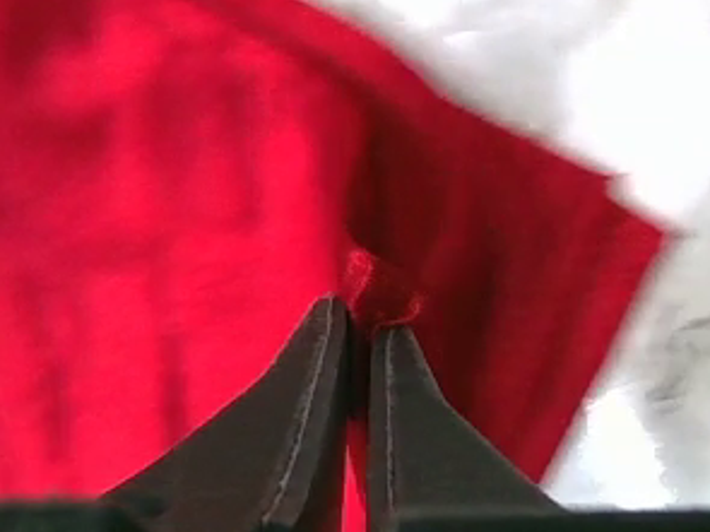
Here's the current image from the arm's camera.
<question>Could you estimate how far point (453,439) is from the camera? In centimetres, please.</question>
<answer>That's 9.3 centimetres.</answer>
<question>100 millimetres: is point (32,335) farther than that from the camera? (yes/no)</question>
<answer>Yes.</answer>
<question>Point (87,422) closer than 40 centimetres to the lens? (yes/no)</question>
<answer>Yes.</answer>
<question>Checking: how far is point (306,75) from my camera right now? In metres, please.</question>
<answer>The camera is 0.176 metres from point (306,75).</answer>
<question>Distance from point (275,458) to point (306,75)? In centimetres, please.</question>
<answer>Estimated: 10.2 centimetres.</answer>
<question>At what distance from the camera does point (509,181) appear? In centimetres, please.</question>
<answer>Maybe 16.8 centimetres.</answer>
